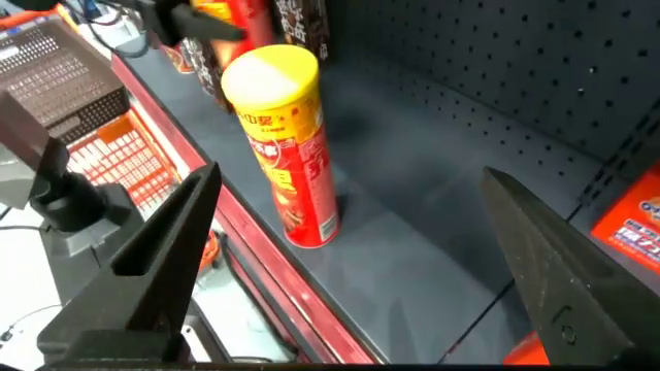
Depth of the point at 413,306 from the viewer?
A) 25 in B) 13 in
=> B) 13 in
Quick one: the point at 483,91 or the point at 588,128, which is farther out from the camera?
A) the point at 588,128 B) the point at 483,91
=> B) the point at 483,91
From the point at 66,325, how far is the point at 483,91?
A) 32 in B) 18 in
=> B) 18 in
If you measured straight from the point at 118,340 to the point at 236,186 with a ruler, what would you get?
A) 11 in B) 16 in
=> B) 16 in
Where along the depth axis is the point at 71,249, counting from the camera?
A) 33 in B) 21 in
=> B) 21 in
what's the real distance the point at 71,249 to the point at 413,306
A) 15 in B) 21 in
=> B) 21 in
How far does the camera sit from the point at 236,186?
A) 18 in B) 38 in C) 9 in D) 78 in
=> A) 18 in
